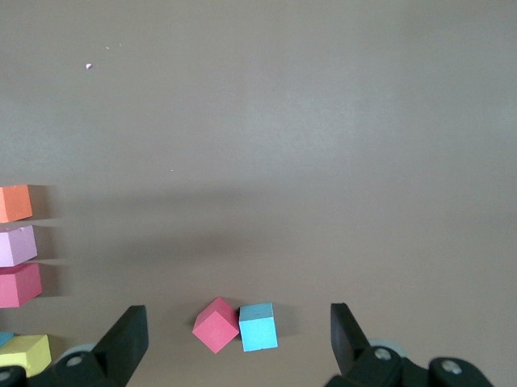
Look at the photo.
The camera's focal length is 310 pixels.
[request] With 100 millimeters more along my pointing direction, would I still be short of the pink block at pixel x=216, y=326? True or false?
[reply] True.
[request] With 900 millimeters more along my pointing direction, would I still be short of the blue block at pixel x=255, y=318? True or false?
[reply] False.
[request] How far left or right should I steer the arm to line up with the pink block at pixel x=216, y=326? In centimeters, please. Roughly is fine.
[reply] left: 6
